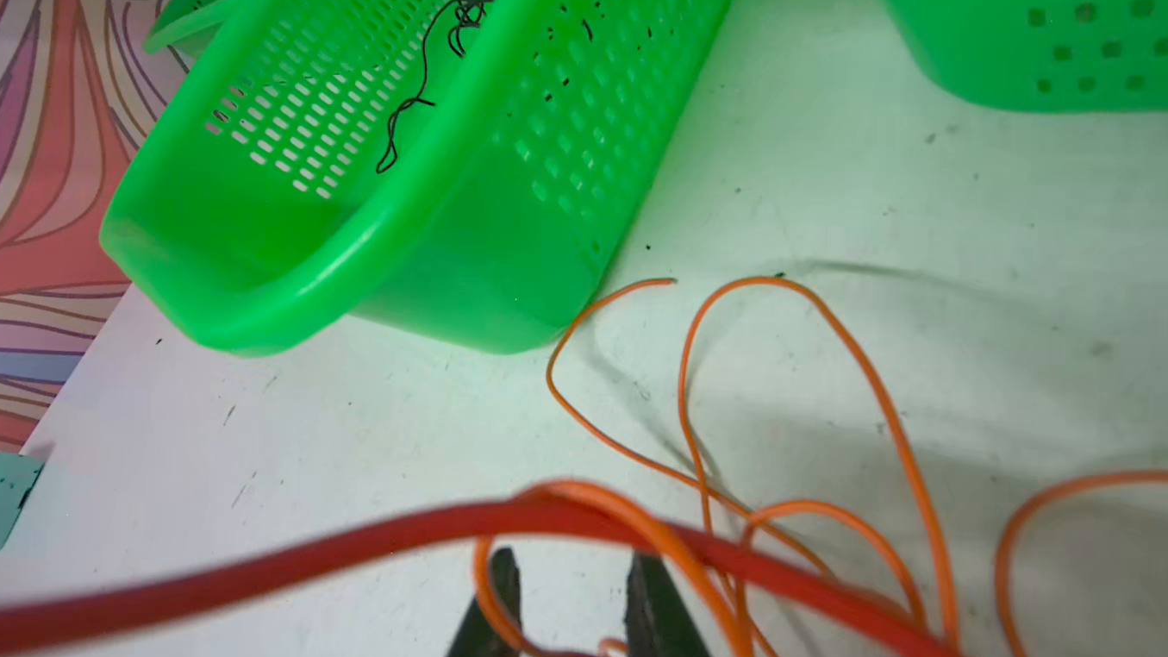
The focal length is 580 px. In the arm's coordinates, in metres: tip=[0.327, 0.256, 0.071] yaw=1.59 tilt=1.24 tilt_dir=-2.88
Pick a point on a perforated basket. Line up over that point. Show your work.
Perforated basket: pixel (260, 228)
Spot straight below the gripper: (702, 626)
Offset right in the image: about -0.194 m
Offset up in the image: about 0.177 m
Image right, in the arm's axes = (cos(yaw), sin(yaw)) = (cos(1.59), sin(1.59)) = (-0.019, 1.000)
Image up, in the arm's axes = (-sin(yaw), cos(yaw)) = (-1.000, -0.019)
Move = offset right * image right + offset up * image up = -0.194 * (-0.019, 1.000) + 0.177 * (-1.000, -0.019) = (-0.173, -0.197) m
Target = tip + move = (0.327, 0.256) + (-0.173, -0.197) = (0.154, 0.059) m
Distance to move = sqrt((-0.173)^2 + (-0.197)^2) = 0.262 m
Lined up before the move (within 0.02 m)? 0.262 >= 0.02, so no
